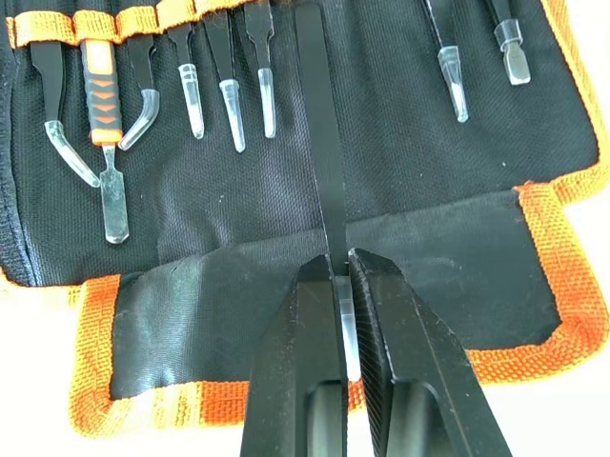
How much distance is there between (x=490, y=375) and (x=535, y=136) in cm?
7.8

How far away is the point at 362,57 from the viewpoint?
0.427 feet

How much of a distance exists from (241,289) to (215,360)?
22mm

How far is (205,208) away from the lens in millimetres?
127

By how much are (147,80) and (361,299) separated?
11.2cm

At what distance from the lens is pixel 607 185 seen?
11.5cm

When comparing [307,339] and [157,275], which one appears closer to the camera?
[307,339]

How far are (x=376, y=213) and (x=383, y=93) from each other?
0.139 feet

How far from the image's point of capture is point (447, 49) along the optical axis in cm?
12.7

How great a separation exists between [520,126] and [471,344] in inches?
2.91

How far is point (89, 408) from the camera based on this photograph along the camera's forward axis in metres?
0.10

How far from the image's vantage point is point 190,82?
13.4 cm

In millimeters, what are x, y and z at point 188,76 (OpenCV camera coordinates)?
(-43, -54, 134)

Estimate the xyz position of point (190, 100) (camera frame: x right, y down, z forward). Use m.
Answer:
(-0.042, -0.045, 0.134)

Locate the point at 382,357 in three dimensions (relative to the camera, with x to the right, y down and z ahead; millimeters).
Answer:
(13, 22, 61)

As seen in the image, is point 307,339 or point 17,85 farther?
point 17,85

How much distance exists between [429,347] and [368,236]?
57mm

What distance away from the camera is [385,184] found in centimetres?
12.3

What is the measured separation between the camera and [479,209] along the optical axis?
116 millimetres

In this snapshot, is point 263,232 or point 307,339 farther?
point 263,232

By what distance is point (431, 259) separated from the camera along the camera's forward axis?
0.374ft
